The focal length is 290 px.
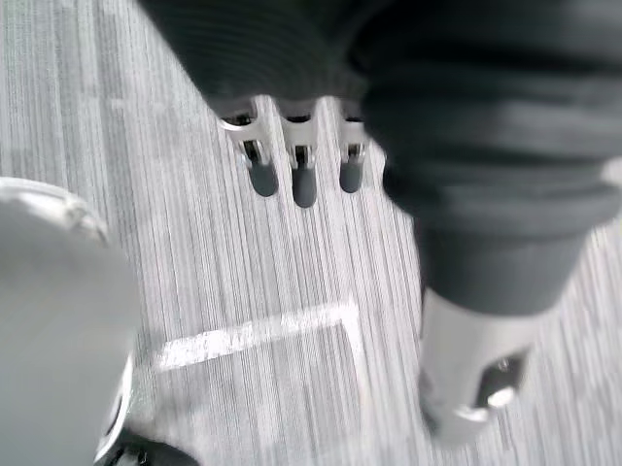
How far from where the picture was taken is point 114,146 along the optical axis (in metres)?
0.439

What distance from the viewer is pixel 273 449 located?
1.646ft

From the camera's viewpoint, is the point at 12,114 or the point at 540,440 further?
the point at 540,440

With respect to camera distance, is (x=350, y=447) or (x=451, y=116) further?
(x=350, y=447)

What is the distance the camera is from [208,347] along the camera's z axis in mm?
471

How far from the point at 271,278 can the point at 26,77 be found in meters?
0.454

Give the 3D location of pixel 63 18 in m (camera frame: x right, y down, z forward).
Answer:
(-0.375, -0.328, 0.422)

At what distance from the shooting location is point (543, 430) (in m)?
0.834

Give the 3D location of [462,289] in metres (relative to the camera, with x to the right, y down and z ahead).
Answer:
(0.030, 0.010, 0.061)

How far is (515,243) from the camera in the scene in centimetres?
5.3

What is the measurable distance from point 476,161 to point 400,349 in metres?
0.663

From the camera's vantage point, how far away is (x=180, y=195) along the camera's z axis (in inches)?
18.64

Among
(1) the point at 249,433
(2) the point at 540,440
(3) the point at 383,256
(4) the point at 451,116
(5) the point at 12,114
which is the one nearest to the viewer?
(4) the point at 451,116

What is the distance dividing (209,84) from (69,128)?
19.12 inches

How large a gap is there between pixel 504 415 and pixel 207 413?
2.481 feet

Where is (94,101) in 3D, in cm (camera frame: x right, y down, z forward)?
(-33.1, -20.8, 43.3)

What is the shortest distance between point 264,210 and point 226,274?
0.133 meters

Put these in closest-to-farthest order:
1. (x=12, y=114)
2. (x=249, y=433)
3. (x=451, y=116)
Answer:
(x=451, y=116), (x=12, y=114), (x=249, y=433)

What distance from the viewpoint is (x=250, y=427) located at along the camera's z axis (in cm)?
48.8

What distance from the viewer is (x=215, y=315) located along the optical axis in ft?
1.576

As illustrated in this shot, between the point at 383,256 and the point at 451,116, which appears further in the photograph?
the point at 383,256

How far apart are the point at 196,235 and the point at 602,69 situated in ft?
1.638

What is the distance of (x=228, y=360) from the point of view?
19.01 inches
